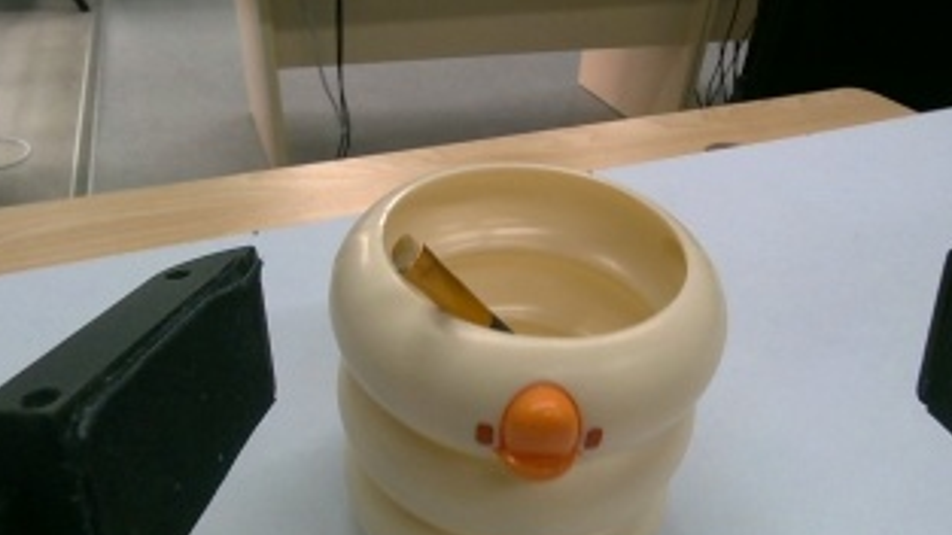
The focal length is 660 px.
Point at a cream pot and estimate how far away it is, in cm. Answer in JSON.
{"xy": [527, 381], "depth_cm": 13.6}
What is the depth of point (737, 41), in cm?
184.8
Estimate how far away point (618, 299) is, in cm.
21.5
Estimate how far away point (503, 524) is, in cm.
16.2
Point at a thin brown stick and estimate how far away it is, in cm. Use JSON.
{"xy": [445, 287], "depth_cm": 13.9}
